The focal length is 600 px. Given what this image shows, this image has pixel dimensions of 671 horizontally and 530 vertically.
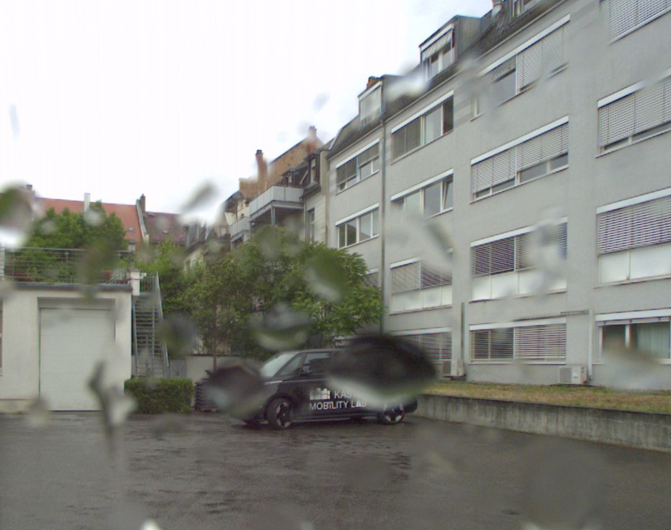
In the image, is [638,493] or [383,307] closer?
[638,493]

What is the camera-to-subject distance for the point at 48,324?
59.1 feet

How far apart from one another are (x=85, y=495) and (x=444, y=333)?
1543 cm

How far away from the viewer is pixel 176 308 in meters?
29.8

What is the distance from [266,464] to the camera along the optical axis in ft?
26.6

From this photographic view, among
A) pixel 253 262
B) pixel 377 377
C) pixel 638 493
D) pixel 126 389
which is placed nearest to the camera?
pixel 638 493

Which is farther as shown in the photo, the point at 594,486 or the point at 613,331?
the point at 613,331

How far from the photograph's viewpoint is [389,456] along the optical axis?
9.58m

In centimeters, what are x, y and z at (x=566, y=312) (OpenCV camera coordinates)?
(677, 157, 2017)

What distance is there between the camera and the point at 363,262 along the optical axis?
1093 inches

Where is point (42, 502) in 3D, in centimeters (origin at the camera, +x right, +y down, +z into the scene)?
(-927, 735, 1670)

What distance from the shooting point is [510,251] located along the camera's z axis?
995 inches

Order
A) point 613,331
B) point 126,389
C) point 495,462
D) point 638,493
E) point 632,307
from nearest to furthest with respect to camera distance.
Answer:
point 638,493 → point 495,462 → point 126,389 → point 632,307 → point 613,331

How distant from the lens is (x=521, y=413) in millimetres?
13768

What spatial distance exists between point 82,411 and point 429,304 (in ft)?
49.9

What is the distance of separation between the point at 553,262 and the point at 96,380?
15154mm

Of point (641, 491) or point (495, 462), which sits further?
point (495, 462)

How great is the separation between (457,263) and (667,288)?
8.21m

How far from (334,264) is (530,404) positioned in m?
15.3

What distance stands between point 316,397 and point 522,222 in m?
11.3

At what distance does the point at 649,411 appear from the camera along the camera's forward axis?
11335 millimetres

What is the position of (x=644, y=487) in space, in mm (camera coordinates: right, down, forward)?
(3655, 2721, 7872)

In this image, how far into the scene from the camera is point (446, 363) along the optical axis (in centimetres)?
2405
